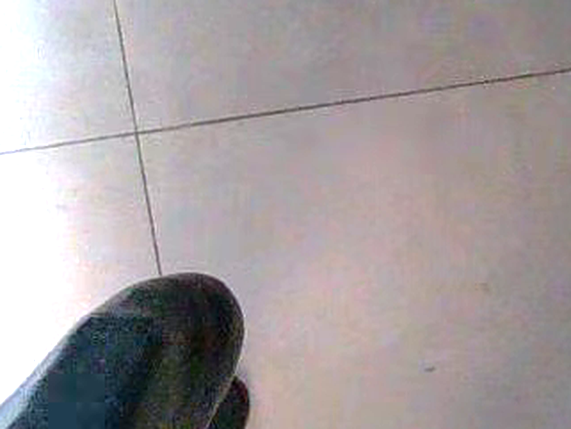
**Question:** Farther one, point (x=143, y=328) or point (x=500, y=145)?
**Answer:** point (x=500, y=145)

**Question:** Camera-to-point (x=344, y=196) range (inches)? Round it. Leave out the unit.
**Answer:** 25

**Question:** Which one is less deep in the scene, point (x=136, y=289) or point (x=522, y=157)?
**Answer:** point (x=136, y=289)

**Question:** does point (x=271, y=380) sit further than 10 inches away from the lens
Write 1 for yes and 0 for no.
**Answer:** 1

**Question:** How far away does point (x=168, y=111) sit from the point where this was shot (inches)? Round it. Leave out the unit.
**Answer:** 25

